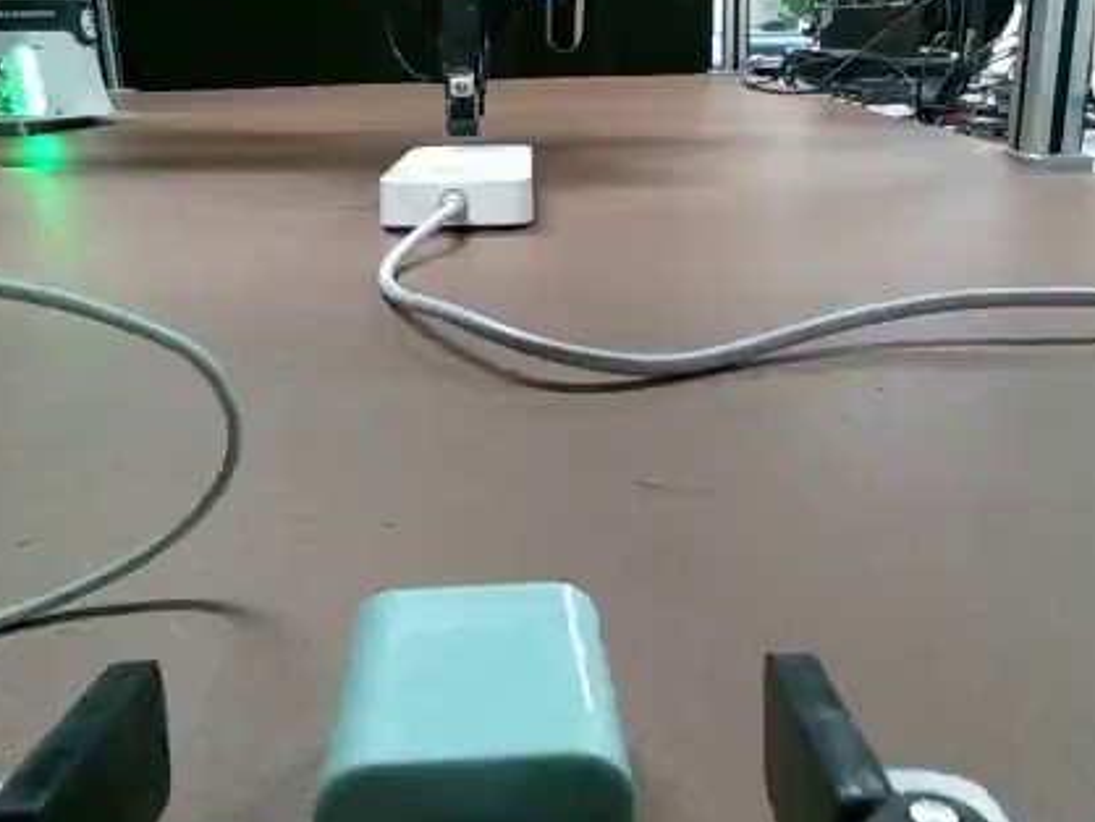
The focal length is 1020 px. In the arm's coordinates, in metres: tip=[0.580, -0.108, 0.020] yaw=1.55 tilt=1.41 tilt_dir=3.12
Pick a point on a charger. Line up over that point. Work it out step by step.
Charger: at (478, 726)
Where the gripper would land: (474, 662)
Error right in the picture ≈ 0.002 m
Error up in the picture ≈ -0.019 m
Picture right, in the arm's axes = (cos(yaw), sin(yaw)) = (cos(1.55), sin(1.55)) = (0.021, 1.000)
Picture up, in the arm's axes = (-sin(yaw), cos(yaw)) = (-1.000, 0.021)
Move = error right * picture right + error up * picture up = 0.002 * (0.021, 1.000) + (-0.019) * (-1.000, 0.021) = (0.019, 0.002) m
Goal = tip + move = (0.580, -0.108) + (0.019, 0.002) = (0.599, -0.106) m
Length of the move = sqrt(0.019^2 + 0.002^2) = 0.019 m
Lined up before moving (within 0.02 m)? 0.019 < 0.02, so yes
